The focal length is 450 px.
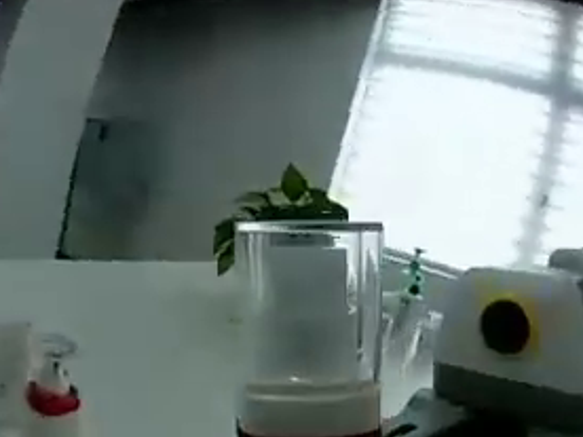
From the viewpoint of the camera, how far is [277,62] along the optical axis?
2.910 m

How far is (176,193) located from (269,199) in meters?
2.056

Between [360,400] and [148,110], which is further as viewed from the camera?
[148,110]

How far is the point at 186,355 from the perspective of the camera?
0.736m

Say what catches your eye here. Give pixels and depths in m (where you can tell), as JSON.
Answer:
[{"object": "red-collared spray bottle", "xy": [51, 429], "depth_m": 0.263}, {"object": "white pump bottle", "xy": [309, 372], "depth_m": 0.082}, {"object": "potted plant", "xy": [286, 210]}]

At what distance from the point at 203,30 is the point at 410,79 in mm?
1678

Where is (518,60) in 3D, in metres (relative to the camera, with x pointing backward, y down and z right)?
(-2.262, -0.966, 1.306)

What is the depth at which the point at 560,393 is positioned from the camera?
144mm

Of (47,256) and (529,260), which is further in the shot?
(47,256)

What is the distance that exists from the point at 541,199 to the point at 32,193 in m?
3.001

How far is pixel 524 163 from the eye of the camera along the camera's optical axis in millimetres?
2201

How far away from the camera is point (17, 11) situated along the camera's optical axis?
2144 mm

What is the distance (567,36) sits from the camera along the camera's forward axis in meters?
2.131

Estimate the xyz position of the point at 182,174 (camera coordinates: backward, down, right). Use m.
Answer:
(-3.134, -0.327, -0.776)

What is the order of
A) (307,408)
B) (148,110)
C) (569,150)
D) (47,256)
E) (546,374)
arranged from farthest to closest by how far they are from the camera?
(148,110) → (47,256) → (569,150) → (546,374) → (307,408)

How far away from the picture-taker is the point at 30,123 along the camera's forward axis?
2373 mm

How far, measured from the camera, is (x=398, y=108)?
2.561 metres

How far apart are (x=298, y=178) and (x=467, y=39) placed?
6.350 ft
